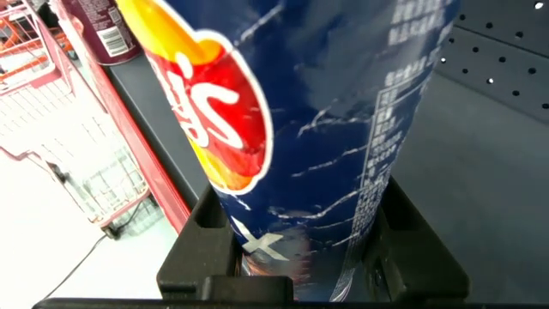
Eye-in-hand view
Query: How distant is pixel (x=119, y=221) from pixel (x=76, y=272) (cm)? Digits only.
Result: 22.9
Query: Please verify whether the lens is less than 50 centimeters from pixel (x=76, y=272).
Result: No
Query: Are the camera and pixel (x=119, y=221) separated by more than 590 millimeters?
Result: Yes
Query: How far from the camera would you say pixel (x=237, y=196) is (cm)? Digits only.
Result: 6.4
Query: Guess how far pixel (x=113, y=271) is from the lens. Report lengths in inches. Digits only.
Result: 42.0
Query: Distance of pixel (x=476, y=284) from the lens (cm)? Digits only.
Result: 18.0
